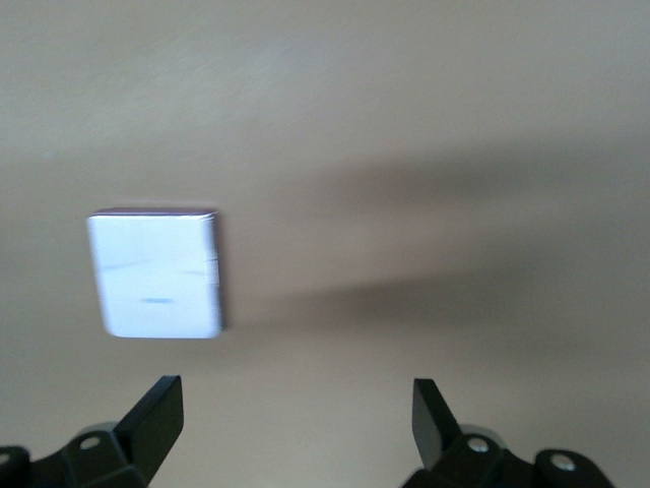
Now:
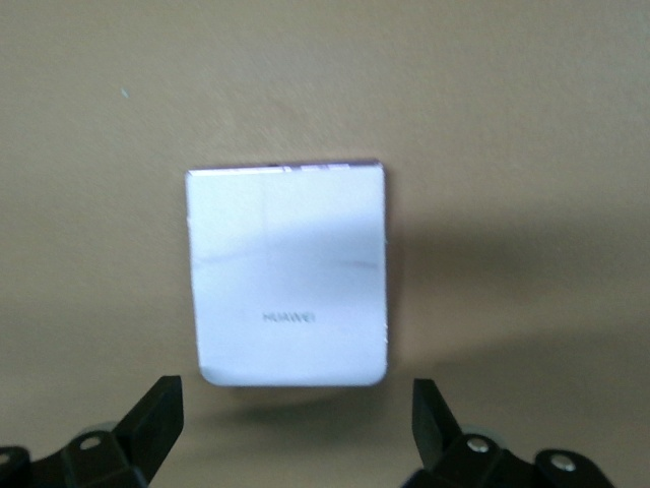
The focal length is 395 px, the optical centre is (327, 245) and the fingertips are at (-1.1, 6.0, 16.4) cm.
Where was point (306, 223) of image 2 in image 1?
[164, 248]
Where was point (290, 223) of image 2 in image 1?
[155, 248]
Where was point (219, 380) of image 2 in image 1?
[121, 335]
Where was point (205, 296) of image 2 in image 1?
[107, 288]
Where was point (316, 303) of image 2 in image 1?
[172, 294]
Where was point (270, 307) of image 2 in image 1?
[146, 295]
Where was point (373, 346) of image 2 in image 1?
[205, 317]
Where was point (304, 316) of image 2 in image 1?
[165, 301]
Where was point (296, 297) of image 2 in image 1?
[161, 290]
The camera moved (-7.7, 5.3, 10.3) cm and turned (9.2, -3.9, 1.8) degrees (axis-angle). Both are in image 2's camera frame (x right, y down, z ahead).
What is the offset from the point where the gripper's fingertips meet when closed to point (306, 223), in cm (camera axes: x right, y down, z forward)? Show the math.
Same point in image 1: (164, 248)
Lens distortion: small
Corrected for the turn = (164, 248) rotated by (-9.2, 3.9, -1.8) degrees = (194, 316)
Shift in x = 194 − 306 = -112 px
Pixels from centre = 194 − 327 = -133 px
Depth = (focal length × move right − pixels from centre × move ahead) / shift = (395 × (-7.7) − (-133) × 10.3) / (-112) = (-3041.5 − (-1369.9)) / (-112) = -1671.6 / (-112) = 14.9 cm
Right of the camera = (x − centre x) × depth / focal length = (306 − 327) × 14.9 / 395 = -0.8 cm
Down from the camera = (y − centre y) × depth / focal length = (223 − 245) × 14.9 / 395 = -0.8 cm
From the fingertips = (right, down, depth) − fingertips = (-0.8, -0.8, 14.9) − (-1.1, 6.0, 16.4) = (0.3, -6.8, -1.5) cm
Is that point where the fingertips would close? no
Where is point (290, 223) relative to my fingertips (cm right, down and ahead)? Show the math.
Same point in image 1: (155, 248)
Lens distortion: small
Corrected for the turn = (155, 248) rotated by (-9.2, 3.9, -1.8) degrees = (185, 316)
Shift in x = 185 − 290 = -105 px
Pixels from centre = 185 − 327 = -142 px
Depth = (focal length × move right − pixels from centre × move ahead) / shift = (395 × (-7.7) − (-142) × 10.3) / (-105) = (-3041.5 − (-1462.6)) / (-105) = -1578.9 / (-105) = 15.0 cm
Right of the camera = (x − centre x) × depth / focal length = (290 − 327) × 15.0 / 395 = -1.4 cm
Down from the camera = (y − centre y) × depth / focal length = (223 − 245) × 15.0 / 395 = -0.8 cm
From the fingertips = (right, down, depth) − fingertips = (-1.4, -0.8, 15.0) − (-1.1, 6.0, 16.4) = (-0.3, -6.8, -1.4) cm
Is that point where the fingertips would close? no
